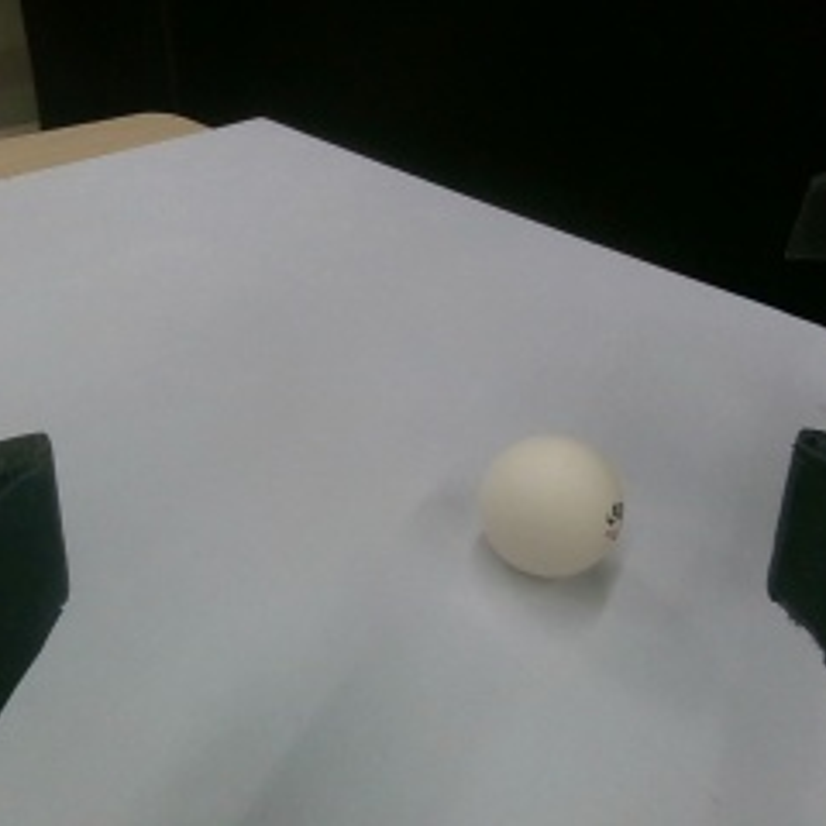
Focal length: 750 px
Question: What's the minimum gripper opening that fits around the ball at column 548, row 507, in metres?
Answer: The ball at column 548, row 507: about 0.038 m.

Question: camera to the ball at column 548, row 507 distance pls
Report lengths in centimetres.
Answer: I'd estimate 19.8 cm.

